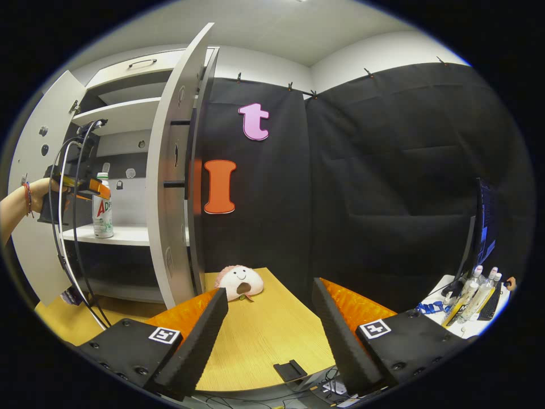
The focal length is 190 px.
**please estimate depth for the light wooden tabletop seen at column 263, row 335
Give it in cm.**
46.1 centimeters

**distance camera the round plush toy seen at column 239, row 282
Give it in cm.**
67.9 centimeters

**Can you tell how far the spot at pixel column 276, row 71 is from the camera? Give it in cm.**
143.7 centimeters

**Given the spot at pixel column 192, row 331 and the spot at pixel column 317, row 84, return the one closer to the camera.**
the spot at pixel column 192, row 331

**Does the spot at pixel column 160, row 246 or the spot at pixel column 377, row 240 sit farther from the camera?**
the spot at pixel column 377, row 240

**Please report the distance between the lens and the spot at pixel column 187, row 304. Give it in cm.**
10.3 centimeters

**How far is the spot at pixel column 230, row 92 from where the picture was taken? Give it in cm.**
99.1 centimeters

**The light wooden tabletop seen at column 263, row 335 and the spot at pixel column 230, row 92: distance? Give it in cm.**
148.2 centimeters

